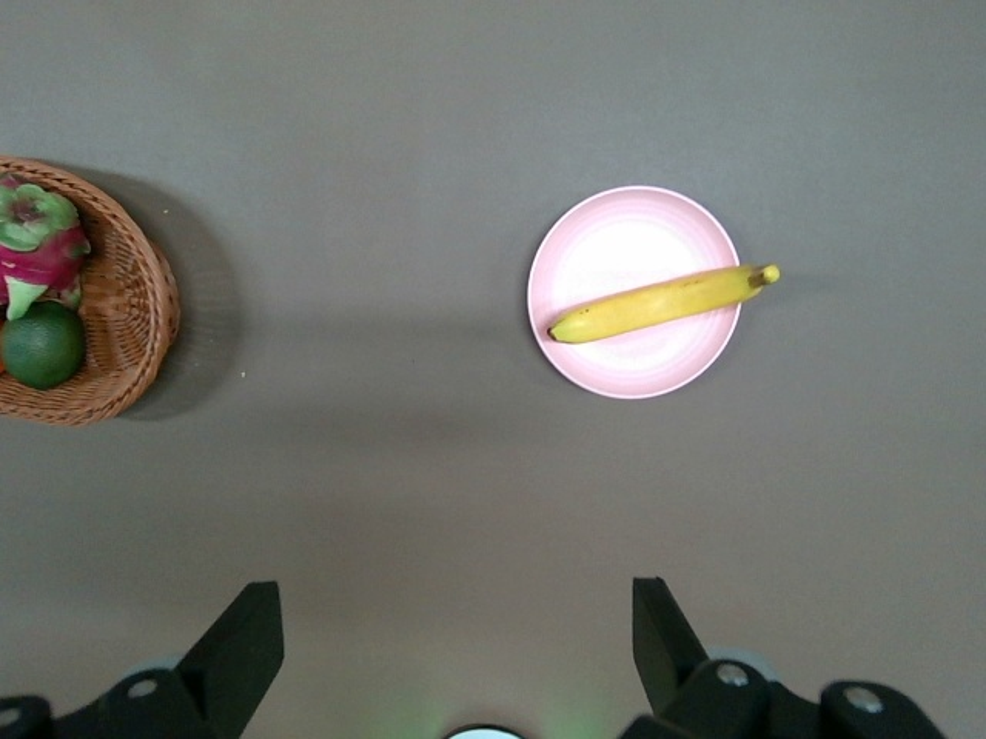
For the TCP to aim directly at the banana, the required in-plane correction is 149 mm right and 74 mm up.
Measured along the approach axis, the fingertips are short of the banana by 388 mm.
